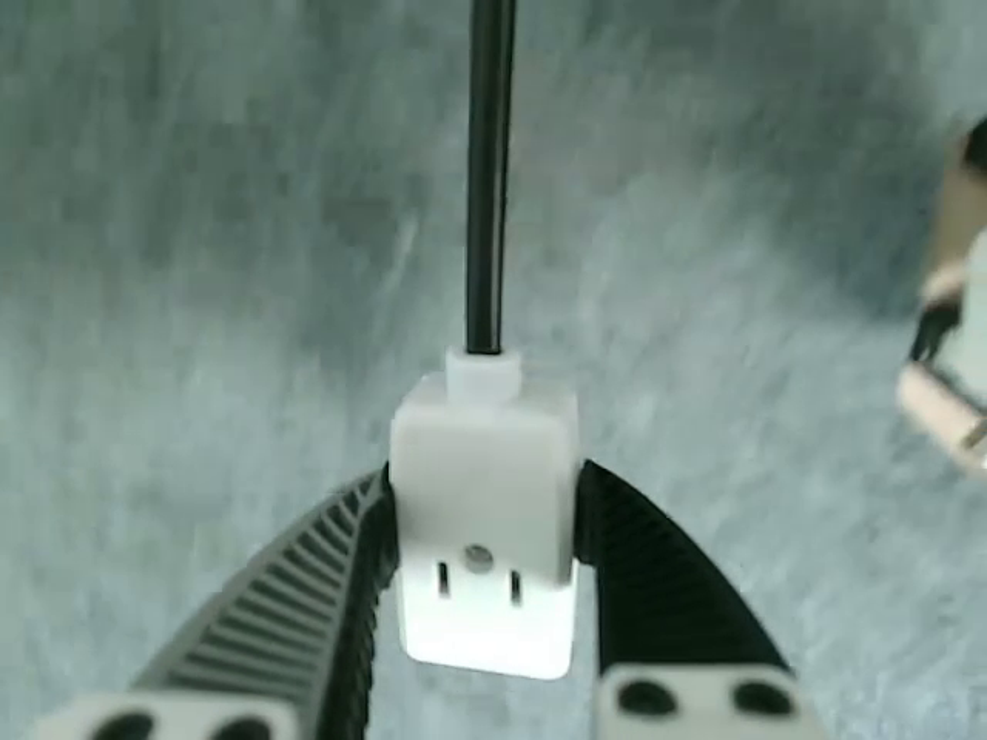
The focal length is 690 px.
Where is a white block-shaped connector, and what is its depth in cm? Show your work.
Position in the image: (485, 435)
Edges: (397, 511), (574, 517)
Apparent size = √((574 − 397)² + (517 − 511)²) = 177 px
Physical size ≈ 2.9 cm
Depth = focal length × physical size / apparent size = 690 × 2.9 / 177 = 11.3 cm
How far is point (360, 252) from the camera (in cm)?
18.1
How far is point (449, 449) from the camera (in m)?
0.11
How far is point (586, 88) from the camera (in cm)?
17.0
